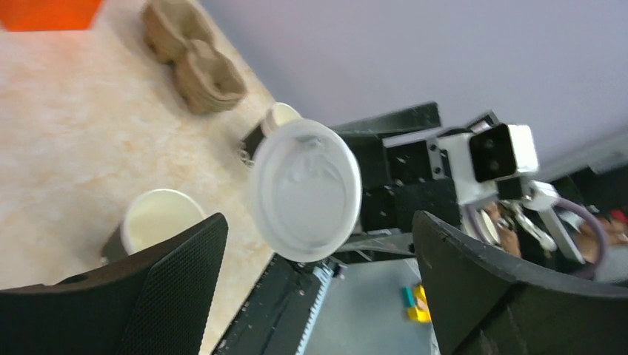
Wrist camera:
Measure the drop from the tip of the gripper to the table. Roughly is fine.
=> 0.32 metres
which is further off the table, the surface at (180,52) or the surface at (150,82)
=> the surface at (180,52)
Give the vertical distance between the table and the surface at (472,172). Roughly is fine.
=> 0.37 metres
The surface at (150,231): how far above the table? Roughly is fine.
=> 0.07 metres
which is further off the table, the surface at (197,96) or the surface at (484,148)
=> the surface at (484,148)
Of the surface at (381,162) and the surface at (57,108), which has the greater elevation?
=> the surface at (381,162)
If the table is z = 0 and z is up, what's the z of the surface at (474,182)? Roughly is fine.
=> 0.36 metres
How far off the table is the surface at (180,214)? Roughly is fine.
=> 0.09 metres
